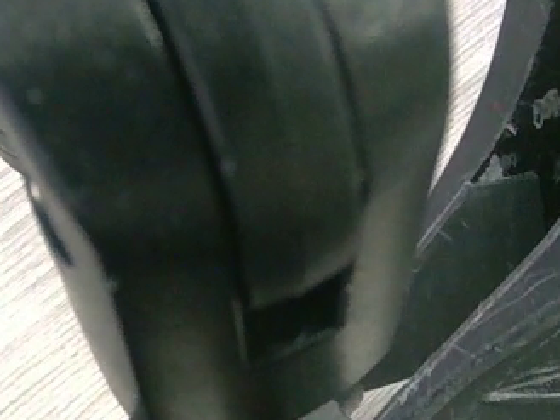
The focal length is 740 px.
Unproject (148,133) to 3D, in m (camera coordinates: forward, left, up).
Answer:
(0.048, 0.009, 0.005)

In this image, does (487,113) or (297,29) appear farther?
(487,113)

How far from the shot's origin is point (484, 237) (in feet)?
0.56

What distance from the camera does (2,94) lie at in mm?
46

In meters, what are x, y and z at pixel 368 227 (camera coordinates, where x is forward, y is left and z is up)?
(0.059, -0.007, -0.001)

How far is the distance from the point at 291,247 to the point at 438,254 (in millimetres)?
123

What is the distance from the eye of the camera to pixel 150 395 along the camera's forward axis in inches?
2.48

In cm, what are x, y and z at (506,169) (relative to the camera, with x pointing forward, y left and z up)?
(16.6, -5.0, 0.9)

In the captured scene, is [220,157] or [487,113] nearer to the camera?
[220,157]

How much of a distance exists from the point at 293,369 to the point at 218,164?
2.3cm

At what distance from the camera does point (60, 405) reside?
12.39 inches

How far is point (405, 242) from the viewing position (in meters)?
0.07

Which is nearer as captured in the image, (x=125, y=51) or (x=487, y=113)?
(x=125, y=51)

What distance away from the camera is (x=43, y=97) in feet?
0.15

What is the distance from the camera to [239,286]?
2.14 inches

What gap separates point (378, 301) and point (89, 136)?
3.2 centimetres

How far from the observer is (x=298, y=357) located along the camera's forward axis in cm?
6.3

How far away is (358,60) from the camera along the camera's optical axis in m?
0.05

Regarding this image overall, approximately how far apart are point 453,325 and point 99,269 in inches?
5.66

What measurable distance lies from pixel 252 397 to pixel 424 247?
11.2 centimetres
